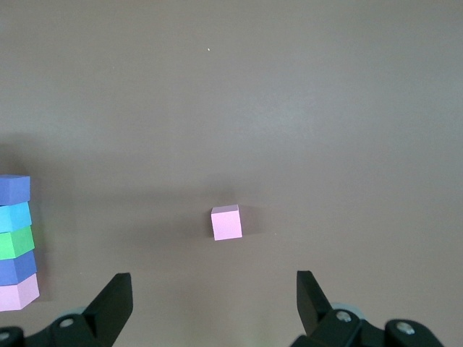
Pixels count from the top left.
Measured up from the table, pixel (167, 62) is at 0.0 centimeters.
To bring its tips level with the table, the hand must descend 49.0 centimeters.
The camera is 64.7 centimeters above the table.
